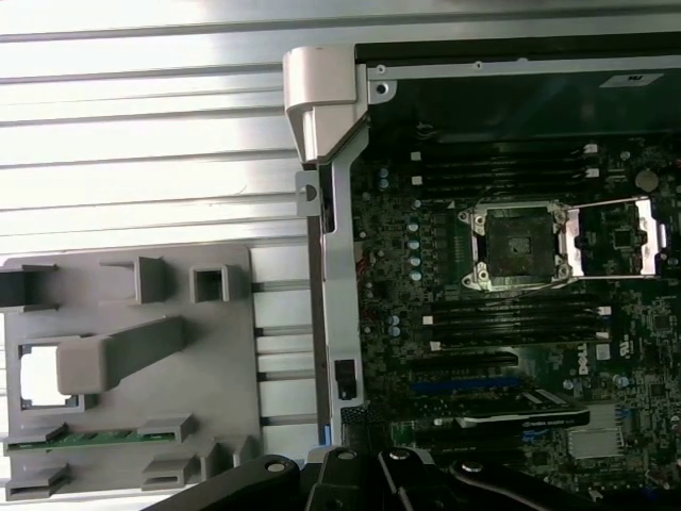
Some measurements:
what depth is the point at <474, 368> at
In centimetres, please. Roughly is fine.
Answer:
About 36 centimetres.
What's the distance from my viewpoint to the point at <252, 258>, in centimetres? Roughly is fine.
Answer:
About 38 centimetres.
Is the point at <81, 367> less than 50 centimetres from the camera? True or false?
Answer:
True.
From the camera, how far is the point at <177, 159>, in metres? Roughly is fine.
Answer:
About 0.38 metres.
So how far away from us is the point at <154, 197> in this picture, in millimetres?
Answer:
About 378 millimetres.
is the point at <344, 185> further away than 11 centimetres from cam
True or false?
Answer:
True.
